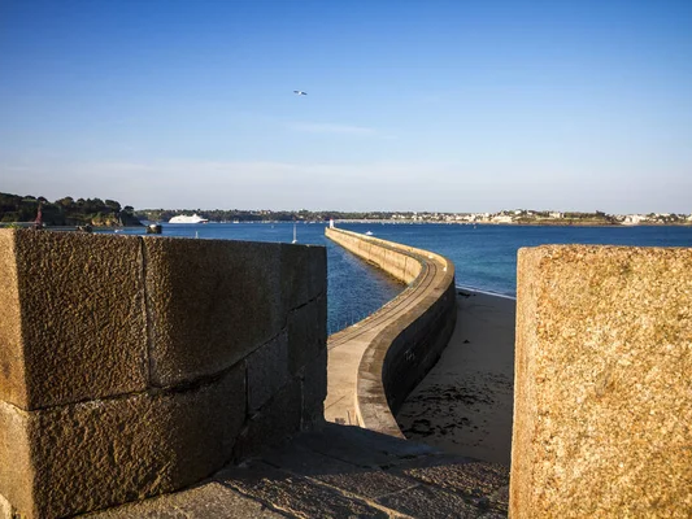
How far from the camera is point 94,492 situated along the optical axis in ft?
6.03

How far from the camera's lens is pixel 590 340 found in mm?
1286

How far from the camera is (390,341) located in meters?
9.91

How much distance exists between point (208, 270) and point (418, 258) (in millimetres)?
34072

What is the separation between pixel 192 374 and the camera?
2048 mm

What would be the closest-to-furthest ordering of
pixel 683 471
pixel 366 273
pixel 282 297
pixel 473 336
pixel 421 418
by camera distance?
pixel 683 471, pixel 282 297, pixel 421 418, pixel 473 336, pixel 366 273

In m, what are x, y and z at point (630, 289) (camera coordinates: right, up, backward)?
(0.70, -0.08, -1.24)

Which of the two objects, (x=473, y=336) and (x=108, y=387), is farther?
(x=473, y=336)

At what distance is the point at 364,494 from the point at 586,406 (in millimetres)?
1206

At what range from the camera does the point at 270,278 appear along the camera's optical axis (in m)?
2.74

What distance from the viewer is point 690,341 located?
1.18 metres

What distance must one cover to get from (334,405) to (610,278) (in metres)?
6.11

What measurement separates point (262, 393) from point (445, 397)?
361 inches

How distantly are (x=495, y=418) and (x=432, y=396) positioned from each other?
1.77m

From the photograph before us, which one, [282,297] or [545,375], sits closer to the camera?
[545,375]

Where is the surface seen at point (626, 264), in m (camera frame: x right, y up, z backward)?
(0.70, -0.01, -1.25)

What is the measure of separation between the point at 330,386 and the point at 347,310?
1844cm

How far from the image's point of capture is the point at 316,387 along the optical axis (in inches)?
145

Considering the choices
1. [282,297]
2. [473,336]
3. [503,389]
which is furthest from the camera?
[473,336]

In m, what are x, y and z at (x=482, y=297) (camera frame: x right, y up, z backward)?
(7.60, -2.14, -28.26)

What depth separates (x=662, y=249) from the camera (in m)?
1.21

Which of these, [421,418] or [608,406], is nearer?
[608,406]

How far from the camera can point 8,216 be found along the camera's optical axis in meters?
26.2
